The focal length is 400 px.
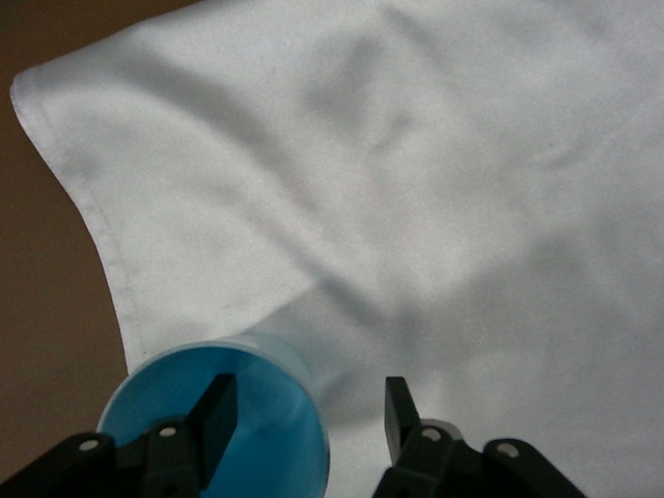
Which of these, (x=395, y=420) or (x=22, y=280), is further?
(x=22, y=280)

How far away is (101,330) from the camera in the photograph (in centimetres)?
22.6

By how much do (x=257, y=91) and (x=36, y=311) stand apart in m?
0.18

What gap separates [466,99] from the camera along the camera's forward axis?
8.13 inches

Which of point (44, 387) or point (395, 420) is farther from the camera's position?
point (44, 387)

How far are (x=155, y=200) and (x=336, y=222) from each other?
100mm

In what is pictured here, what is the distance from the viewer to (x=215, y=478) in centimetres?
16.6

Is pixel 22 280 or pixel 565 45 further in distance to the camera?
pixel 22 280

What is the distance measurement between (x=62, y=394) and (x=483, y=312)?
0.778 ft

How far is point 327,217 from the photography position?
0.21 meters

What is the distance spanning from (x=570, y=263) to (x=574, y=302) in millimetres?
20

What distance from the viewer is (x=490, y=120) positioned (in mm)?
205

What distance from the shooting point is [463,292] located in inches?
8.02

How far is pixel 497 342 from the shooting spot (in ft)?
0.66

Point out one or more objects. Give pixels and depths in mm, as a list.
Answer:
- blue cup (250, 441): 202 mm

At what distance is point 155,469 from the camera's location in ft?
0.30

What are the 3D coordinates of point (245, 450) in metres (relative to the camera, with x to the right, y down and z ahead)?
(-0.043, 0.095, 0.193)

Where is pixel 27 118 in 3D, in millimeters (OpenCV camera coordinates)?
(-158, -69, 205)
